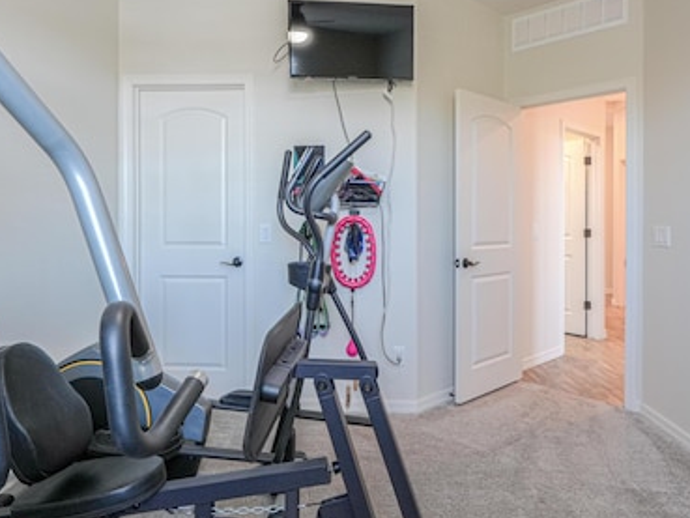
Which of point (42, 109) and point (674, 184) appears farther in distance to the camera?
point (674, 184)

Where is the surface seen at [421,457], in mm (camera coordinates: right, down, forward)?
(401, 1007, 2647)

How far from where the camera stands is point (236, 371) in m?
3.42

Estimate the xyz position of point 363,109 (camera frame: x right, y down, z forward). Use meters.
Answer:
(0.13, -0.97, 3.16)

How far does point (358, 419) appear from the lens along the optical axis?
236 cm

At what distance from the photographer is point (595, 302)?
5104 millimetres

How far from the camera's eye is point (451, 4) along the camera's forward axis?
10.7 feet

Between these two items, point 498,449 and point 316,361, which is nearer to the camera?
point 316,361

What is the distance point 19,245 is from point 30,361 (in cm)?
91

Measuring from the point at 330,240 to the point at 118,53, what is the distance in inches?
73.5

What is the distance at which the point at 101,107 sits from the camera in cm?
307

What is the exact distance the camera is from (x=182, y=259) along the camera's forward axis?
3.41m

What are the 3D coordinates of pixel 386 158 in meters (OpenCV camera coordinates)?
(0.27, -0.66, 3.17)

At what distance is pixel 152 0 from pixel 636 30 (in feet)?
10.2

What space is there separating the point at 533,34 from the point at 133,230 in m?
3.12

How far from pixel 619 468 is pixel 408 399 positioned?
1217 millimetres

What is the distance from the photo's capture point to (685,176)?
104 inches

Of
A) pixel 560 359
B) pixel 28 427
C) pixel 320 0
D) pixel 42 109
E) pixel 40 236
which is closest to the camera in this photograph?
pixel 42 109

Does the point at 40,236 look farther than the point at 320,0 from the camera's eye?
No

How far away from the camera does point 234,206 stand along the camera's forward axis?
3.34 m

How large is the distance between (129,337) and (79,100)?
2.39 m

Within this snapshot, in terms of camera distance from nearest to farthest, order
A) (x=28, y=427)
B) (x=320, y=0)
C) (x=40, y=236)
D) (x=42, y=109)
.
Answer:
(x=42, y=109), (x=28, y=427), (x=40, y=236), (x=320, y=0)

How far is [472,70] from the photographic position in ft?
11.4
